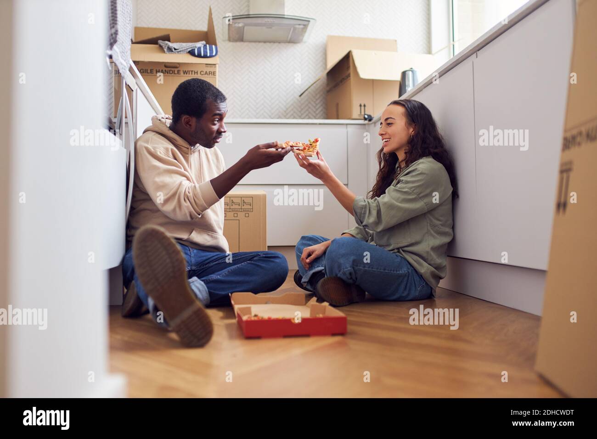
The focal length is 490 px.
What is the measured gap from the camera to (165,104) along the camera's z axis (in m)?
2.76

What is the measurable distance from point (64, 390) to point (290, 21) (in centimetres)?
310

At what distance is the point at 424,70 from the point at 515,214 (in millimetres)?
1894

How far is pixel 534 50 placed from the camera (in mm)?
1372

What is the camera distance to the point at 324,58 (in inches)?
150

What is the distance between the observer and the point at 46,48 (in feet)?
2.11

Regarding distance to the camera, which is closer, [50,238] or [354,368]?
[50,238]

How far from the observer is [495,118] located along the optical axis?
158 centimetres

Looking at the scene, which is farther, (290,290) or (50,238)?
(290,290)

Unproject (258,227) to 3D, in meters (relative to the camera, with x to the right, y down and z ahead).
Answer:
(-0.21, 0.04, 2.61)

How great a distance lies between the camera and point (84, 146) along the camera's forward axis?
2.42 feet

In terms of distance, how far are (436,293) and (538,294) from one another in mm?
483

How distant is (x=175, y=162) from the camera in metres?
1.59

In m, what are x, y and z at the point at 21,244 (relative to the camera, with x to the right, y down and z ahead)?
(-0.34, 0.03, 0.61)

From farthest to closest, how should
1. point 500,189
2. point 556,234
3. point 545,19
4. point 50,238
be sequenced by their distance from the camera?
point 500,189 > point 545,19 > point 556,234 > point 50,238

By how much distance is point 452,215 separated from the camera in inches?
73.9

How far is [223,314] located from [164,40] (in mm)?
2099

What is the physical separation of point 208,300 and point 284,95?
8.14ft

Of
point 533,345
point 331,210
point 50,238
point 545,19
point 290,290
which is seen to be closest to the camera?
point 50,238

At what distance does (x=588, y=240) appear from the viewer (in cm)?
77

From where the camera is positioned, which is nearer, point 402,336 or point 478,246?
point 402,336

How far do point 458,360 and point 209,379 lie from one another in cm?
50

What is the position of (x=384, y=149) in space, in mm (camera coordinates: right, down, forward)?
(333, -271, 1909)
